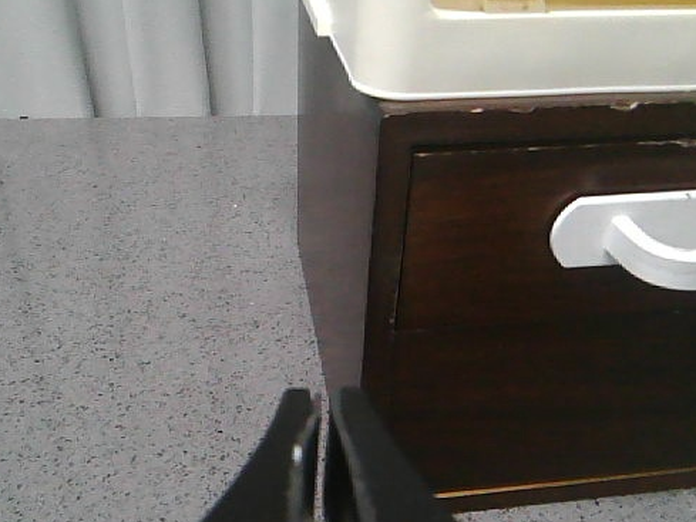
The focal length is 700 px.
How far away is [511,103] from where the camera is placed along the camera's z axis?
0.237 m

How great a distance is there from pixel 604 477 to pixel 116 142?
526 millimetres

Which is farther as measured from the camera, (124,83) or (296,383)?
(124,83)

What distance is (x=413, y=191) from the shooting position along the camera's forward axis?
0.247 m

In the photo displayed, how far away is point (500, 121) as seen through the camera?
23.8cm

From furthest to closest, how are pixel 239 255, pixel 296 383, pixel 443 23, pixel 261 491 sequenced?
pixel 239 255
pixel 296 383
pixel 443 23
pixel 261 491

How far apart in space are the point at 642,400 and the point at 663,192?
11.0cm

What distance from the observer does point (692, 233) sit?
26.4cm

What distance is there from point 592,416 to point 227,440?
0.187 meters

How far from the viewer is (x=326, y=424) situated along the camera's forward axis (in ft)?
1.066

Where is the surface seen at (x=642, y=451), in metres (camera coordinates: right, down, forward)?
(0.141, 0.091, 0.348)

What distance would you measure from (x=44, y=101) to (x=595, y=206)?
61.6 centimetres

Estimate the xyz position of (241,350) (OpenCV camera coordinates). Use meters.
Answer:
(-0.067, 0.056, 0.442)

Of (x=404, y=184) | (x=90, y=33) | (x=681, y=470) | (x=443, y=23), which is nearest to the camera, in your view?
(x=443, y=23)

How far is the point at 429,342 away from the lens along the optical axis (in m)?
0.287

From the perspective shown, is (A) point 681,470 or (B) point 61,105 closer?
(A) point 681,470

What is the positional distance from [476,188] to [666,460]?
0.643ft

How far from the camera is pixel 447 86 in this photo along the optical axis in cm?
22.9

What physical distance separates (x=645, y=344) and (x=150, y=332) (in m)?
0.294

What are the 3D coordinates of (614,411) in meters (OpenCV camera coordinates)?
(0.121, 0.068, 0.328)

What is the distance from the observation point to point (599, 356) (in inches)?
12.06

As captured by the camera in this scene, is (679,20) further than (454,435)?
No

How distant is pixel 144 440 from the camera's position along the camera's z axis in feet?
1.247
